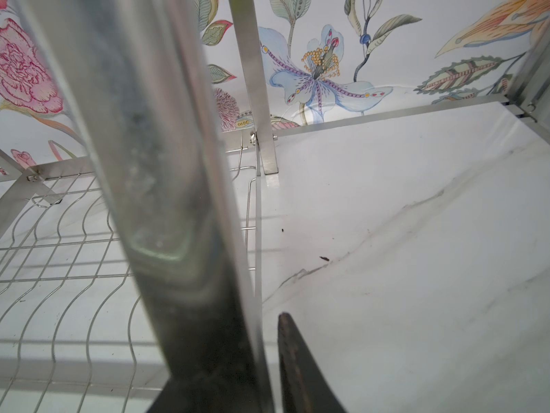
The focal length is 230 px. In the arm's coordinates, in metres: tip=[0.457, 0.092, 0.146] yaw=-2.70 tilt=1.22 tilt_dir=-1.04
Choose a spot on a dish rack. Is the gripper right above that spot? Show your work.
Dish rack: at (42, 340)
Going straight down, the gripper lands at: (280, 377)
Error right in the image ≈ -0.249 m
Error up in the image ≈ 0.033 m
Image right, in the arm's axes = (cos(yaw), sin(yaw)) = (cos(-2.70), sin(-2.70)) = (-0.904, -0.427)
Image up, in the arm's axes = (-sin(yaw), cos(yaw)) = (0.427, -0.904)
Move = error right × image right + error up × image up = -0.249 × (-0.904, -0.427) + 0.033 × (0.427, -0.904) = (0.239, 0.076) m
Goal = tip + move = (0.457, 0.092) + (0.239, 0.076) = (0.696, 0.168) m
Length of the move = √(0.239² + 0.076²) = 0.251 m
Lined up (within 0.02 m)? 0.251 ≥ 0.02, so no
